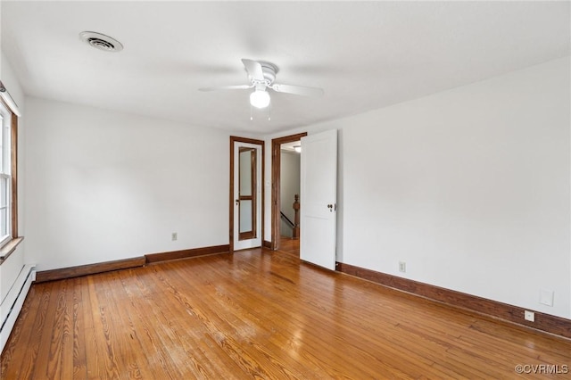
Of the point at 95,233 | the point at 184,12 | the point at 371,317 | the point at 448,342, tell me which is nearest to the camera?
the point at 184,12

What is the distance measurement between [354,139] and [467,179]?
1.52 meters

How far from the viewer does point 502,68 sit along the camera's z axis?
7.65 ft

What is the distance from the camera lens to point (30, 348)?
1.98 metres

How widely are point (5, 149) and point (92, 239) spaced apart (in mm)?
1495

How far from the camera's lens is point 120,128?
3871mm

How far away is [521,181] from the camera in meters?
2.38

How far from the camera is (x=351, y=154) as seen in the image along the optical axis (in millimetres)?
3807

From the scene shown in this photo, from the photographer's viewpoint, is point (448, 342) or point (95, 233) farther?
point (95, 233)

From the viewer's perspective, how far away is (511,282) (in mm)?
2430

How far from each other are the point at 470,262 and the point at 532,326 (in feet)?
2.15

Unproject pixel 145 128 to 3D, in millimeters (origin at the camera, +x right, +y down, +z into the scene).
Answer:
(-2179, -954, 4082)

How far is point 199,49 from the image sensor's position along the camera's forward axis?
2.05 metres

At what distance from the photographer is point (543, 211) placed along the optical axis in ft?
7.43

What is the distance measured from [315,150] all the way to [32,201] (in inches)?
151

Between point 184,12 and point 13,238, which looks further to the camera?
point 13,238

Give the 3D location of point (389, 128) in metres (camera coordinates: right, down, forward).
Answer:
(1.34, -0.80, 3.38)

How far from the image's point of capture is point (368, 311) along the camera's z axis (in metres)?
2.64

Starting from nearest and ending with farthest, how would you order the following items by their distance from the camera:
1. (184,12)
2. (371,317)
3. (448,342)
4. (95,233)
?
(184,12), (448,342), (371,317), (95,233)

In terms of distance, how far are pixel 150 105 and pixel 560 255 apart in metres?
4.64

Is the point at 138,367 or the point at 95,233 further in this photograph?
the point at 95,233

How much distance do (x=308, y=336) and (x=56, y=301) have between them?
266 cm

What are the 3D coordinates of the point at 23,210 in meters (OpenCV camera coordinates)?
(-3.14, 0.24, 3.14)
